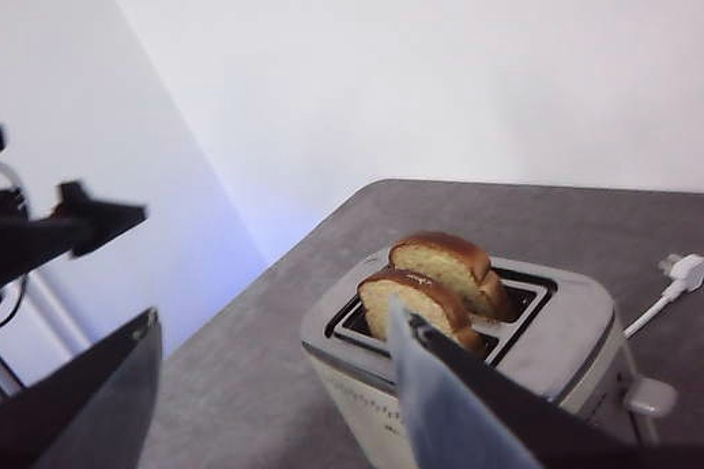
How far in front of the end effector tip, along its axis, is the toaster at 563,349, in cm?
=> 23
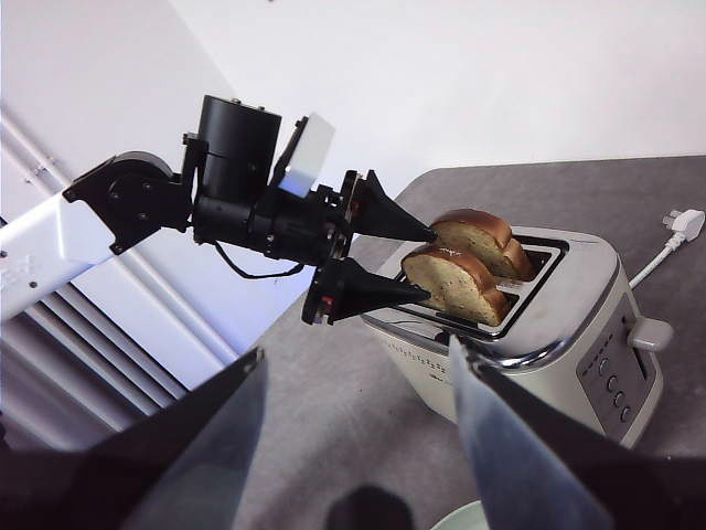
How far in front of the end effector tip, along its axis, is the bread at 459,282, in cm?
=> 29
